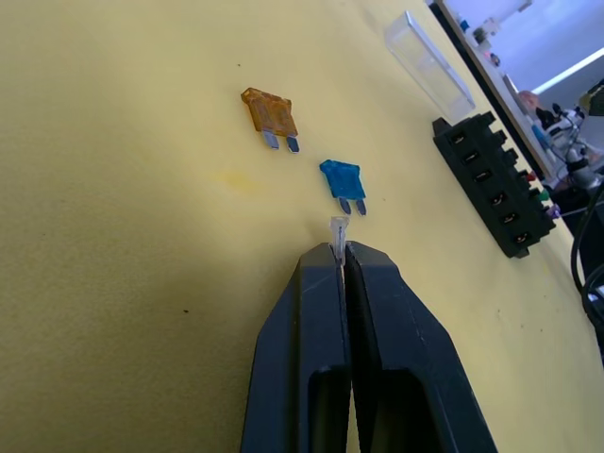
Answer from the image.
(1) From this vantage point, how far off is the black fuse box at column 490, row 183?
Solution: 27.2 centimetres
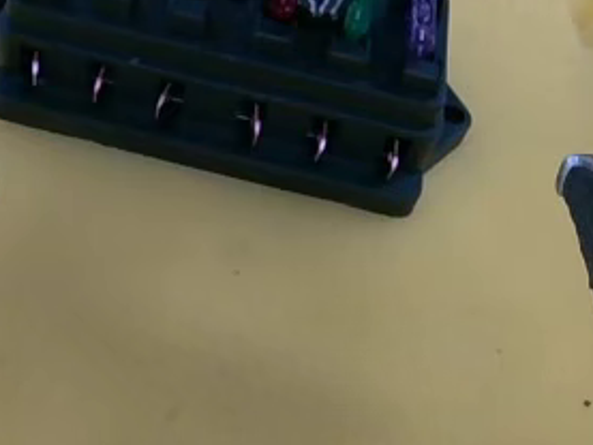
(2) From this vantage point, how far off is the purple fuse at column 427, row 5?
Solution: 17.7 centimetres
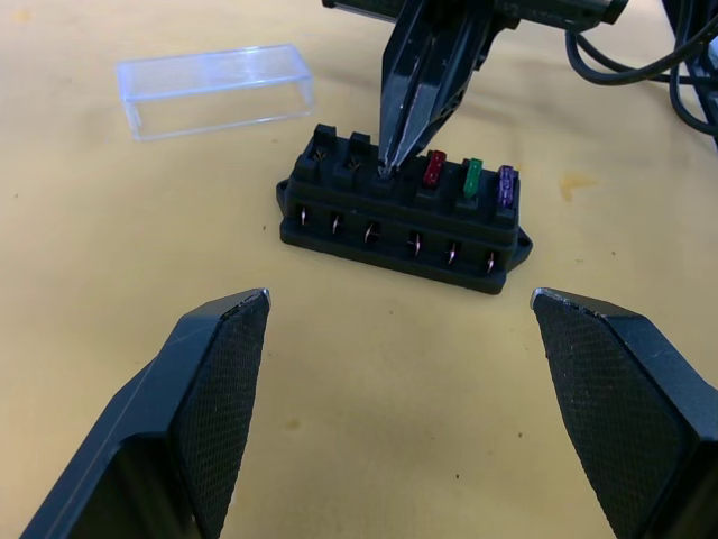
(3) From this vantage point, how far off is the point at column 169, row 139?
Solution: 22.0 centimetres
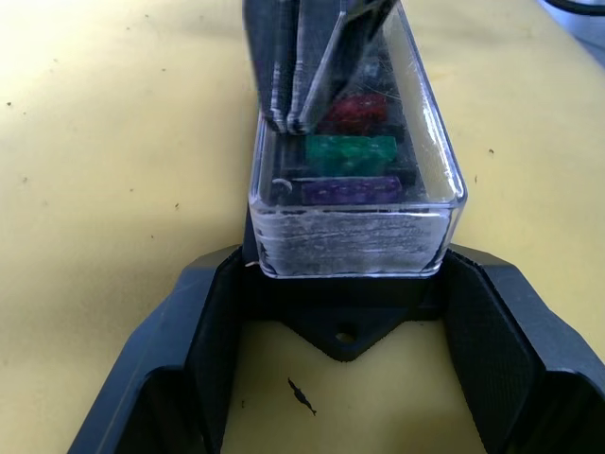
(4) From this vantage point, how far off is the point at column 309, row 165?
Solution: 7.8 centimetres
